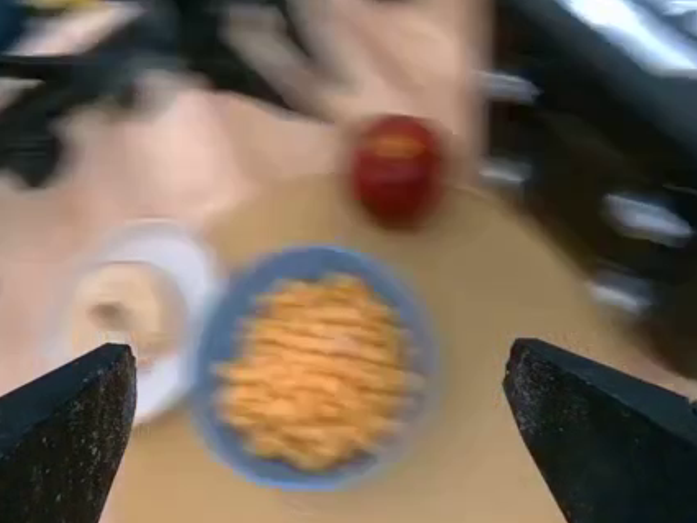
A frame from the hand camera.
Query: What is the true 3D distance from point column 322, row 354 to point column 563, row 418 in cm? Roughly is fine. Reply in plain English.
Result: Between point column 322, row 354 and point column 563, row 418, the distance is 25cm.
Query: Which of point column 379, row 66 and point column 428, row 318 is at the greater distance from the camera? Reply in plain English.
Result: Of point column 379, row 66 and point column 428, row 318, the camera is farther from point column 379, row 66.
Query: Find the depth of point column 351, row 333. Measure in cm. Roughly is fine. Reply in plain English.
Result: Looking through the camera, point column 351, row 333 is about 35cm away.
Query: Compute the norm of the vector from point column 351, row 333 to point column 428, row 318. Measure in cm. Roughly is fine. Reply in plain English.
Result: The direct distance between point column 351, row 333 and point column 428, row 318 works out to 7cm.
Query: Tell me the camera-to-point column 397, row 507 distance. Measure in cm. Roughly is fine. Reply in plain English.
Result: The distance between the lens and point column 397, row 507 is 34cm.
